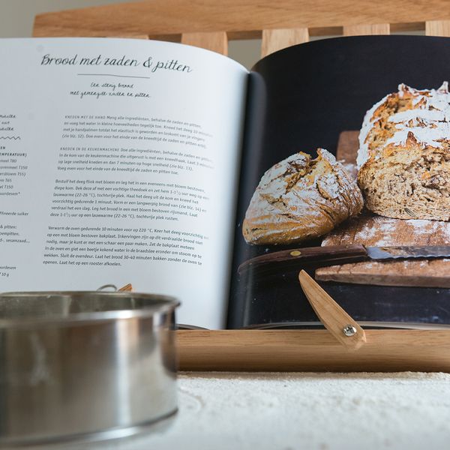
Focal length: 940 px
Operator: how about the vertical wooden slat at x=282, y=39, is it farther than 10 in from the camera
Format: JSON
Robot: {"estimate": true}
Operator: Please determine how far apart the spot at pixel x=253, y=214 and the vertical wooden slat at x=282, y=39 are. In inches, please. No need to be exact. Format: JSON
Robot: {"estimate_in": 8}
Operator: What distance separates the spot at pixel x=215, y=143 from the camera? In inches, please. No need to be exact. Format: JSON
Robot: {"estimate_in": 28}
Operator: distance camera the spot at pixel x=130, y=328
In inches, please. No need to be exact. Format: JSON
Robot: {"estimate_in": 19}
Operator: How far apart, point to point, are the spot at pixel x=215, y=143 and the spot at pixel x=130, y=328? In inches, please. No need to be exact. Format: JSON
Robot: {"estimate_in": 10}
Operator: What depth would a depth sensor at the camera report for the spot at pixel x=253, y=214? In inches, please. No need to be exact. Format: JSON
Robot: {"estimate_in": 27}
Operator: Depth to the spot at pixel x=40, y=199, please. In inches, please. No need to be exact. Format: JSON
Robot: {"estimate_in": 27}
